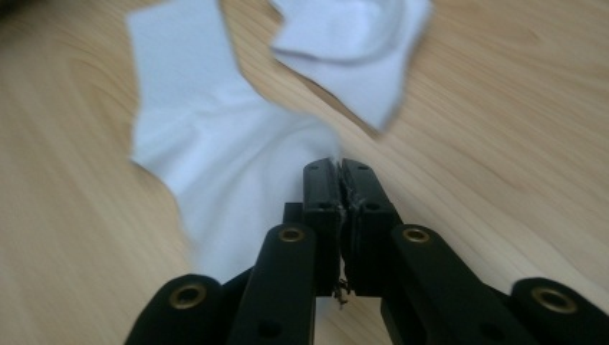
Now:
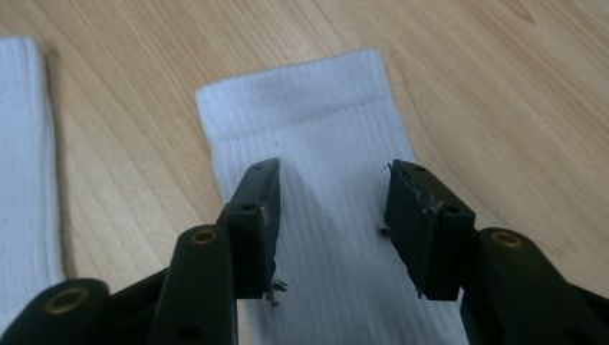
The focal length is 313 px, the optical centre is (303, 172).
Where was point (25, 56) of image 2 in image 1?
out of view
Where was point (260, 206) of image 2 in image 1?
on the gripper
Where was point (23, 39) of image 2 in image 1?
out of view
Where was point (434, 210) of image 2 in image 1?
on the gripper
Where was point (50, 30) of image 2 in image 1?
out of view
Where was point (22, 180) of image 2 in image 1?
[212, 39]
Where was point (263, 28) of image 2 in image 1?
out of view
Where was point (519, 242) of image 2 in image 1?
on the gripper
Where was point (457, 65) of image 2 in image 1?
out of view
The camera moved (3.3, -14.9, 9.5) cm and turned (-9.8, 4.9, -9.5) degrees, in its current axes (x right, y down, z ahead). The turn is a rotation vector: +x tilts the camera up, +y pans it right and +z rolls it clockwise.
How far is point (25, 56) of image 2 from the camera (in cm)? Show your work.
In image 1: out of view, so can't triangulate
Estimated depth: about 11.4 cm
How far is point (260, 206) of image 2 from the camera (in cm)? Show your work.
In image 1: it moves with the camera, so can't triangulate
Estimated depth: about 7.2 cm
